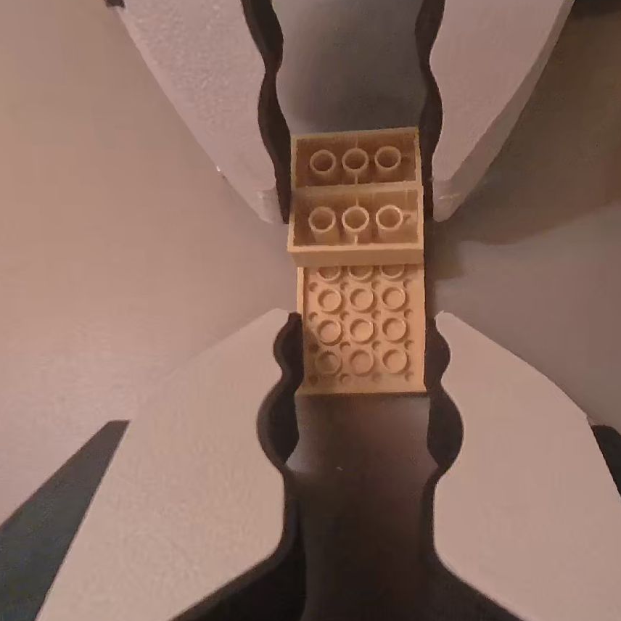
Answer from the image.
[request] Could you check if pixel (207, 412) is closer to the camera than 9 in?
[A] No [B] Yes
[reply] [B]
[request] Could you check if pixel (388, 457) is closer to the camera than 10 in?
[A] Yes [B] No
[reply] [A]
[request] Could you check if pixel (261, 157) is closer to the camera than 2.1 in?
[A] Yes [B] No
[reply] [B]
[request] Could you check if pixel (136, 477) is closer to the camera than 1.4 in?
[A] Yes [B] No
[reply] [B]
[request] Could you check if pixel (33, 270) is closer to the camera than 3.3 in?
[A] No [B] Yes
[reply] [A]
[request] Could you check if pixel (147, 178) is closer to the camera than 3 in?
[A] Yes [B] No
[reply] [B]
